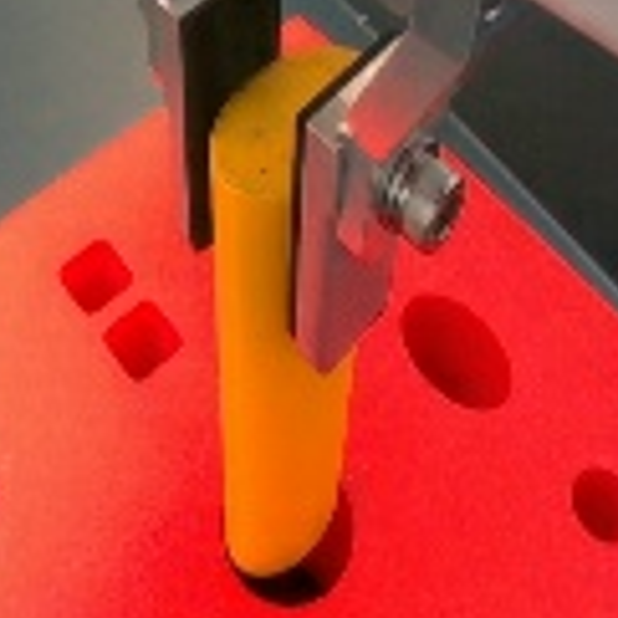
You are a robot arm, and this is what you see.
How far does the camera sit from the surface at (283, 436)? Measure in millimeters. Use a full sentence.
Measured from the camera, the surface at (283, 436) is 175 millimetres away.

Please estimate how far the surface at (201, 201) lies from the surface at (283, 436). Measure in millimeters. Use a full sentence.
distance from the surface at (201, 201) to the surface at (283, 436) is roughly 46 millimetres

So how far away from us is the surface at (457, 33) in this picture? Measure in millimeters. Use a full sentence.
The camera is separated from the surface at (457, 33) by 104 millimetres.

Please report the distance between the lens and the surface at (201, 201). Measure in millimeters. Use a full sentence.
The camera sees the surface at (201, 201) at a depth of 150 millimetres.

